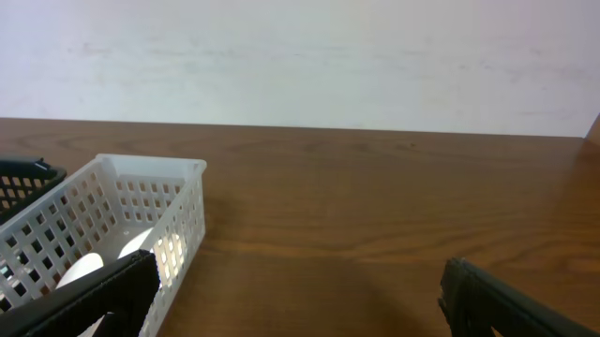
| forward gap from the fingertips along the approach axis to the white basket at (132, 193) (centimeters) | 22 |
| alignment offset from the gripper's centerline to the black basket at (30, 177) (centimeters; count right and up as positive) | -27, -7 |
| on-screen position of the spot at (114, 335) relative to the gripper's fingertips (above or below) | below |
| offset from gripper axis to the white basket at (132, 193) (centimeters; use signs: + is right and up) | -18, -9 |
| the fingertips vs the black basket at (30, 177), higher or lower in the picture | lower |
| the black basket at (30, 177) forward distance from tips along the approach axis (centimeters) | 20 |
